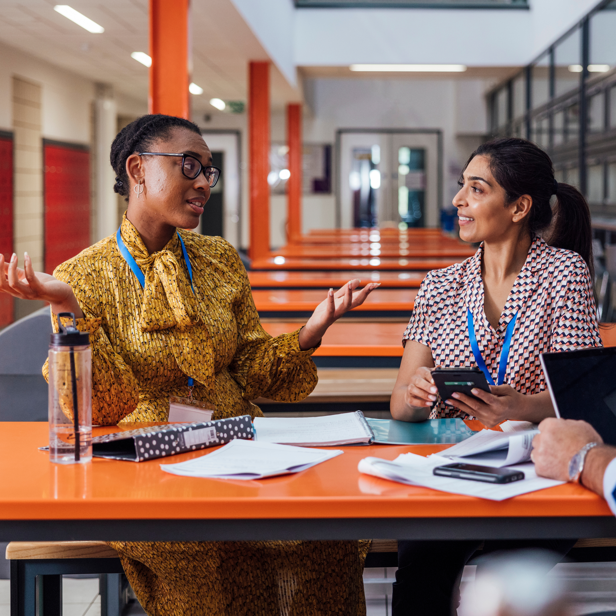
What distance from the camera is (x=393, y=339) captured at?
2717 mm

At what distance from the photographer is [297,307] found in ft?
11.0

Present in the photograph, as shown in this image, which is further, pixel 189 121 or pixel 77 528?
pixel 189 121

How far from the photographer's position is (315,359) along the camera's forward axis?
8.34 ft

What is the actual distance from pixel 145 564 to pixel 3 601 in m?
1.11

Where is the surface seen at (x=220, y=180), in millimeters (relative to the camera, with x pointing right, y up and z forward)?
(-1533, 2232, 12836)

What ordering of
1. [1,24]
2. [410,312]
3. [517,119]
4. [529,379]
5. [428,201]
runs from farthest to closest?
[428,201], [517,119], [1,24], [410,312], [529,379]

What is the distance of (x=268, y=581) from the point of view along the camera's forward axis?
55.0 inches

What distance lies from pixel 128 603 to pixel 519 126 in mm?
9403

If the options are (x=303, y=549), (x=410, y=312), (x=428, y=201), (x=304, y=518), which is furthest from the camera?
(x=428, y=201)

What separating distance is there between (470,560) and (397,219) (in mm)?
12069

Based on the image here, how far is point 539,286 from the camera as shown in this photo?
5.59 ft

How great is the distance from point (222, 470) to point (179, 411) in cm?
44

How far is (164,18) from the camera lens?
155 inches

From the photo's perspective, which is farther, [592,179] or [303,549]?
[592,179]

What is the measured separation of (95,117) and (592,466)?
9370 millimetres

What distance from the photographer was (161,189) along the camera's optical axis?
5.54 ft

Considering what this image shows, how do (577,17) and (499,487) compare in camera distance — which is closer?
(499,487)

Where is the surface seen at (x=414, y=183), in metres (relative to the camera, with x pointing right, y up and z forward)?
(1.91, 2.24, 13.11)

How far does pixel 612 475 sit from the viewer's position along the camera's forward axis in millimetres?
1005

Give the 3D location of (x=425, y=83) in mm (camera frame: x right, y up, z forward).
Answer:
(2054, 3937, 12859)

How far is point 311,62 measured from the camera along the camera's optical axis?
8.98m

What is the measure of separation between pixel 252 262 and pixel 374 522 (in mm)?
4959
